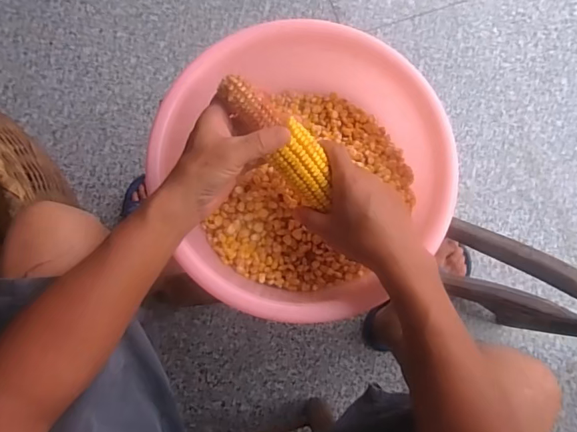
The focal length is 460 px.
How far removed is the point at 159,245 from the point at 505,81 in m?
0.881

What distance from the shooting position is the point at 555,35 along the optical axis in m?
1.017

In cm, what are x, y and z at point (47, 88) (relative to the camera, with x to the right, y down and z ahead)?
(-49.7, -26.4, 94.5)

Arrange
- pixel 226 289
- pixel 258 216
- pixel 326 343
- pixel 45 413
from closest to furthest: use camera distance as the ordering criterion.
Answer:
pixel 45 413 < pixel 226 289 < pixel 258 216 < pixel 326 343

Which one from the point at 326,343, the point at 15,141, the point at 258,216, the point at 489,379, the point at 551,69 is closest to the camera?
the point at 489,379

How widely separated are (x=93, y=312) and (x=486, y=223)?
81.1 centimetres

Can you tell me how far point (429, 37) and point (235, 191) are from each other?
27.20 inches

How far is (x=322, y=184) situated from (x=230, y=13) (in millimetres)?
679

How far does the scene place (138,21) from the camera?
0.969m

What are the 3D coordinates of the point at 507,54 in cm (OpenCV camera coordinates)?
(48.0, -35.5, 100.2)

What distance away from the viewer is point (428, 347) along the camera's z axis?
1.289ft

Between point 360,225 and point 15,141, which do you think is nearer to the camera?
point 360,225

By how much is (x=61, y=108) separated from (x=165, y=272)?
1.899ft

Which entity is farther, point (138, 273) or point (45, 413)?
point (138, 273)

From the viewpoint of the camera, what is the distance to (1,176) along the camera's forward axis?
0.537 m

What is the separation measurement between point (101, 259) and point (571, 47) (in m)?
1.085

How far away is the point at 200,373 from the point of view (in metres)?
0.885

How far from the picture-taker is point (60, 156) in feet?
3.053

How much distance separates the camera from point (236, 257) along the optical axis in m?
0.525

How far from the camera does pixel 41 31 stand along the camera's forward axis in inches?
37.72

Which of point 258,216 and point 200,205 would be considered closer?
point 200,205

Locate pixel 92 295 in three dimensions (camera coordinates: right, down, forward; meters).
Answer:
(-0.163, 0.066, 0.381)

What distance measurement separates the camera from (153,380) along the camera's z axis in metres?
0.503
